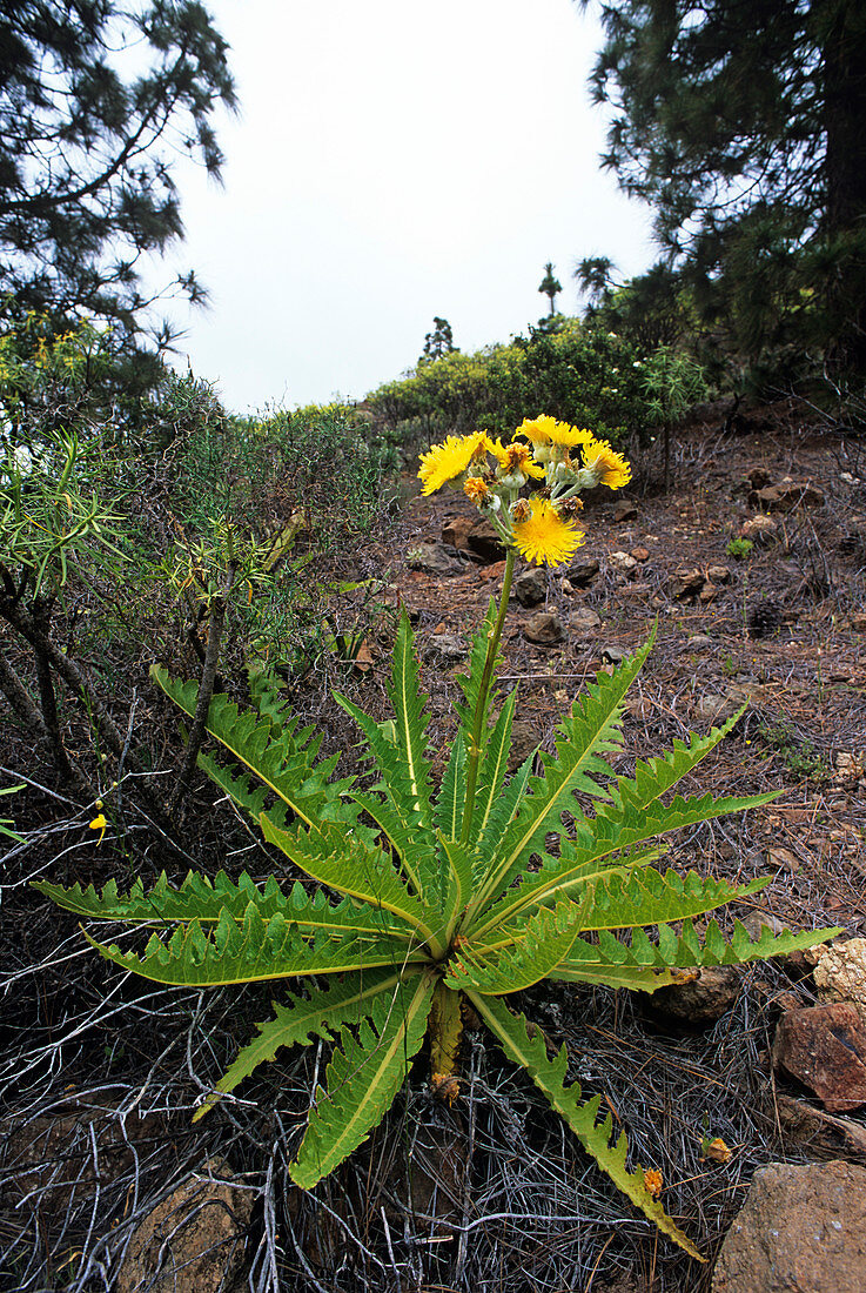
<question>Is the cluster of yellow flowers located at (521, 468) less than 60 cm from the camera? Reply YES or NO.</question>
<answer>YES</answer>
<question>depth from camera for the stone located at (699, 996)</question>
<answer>~51.2 cm</answer>
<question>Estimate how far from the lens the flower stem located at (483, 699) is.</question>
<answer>~45.5 cm</answer>
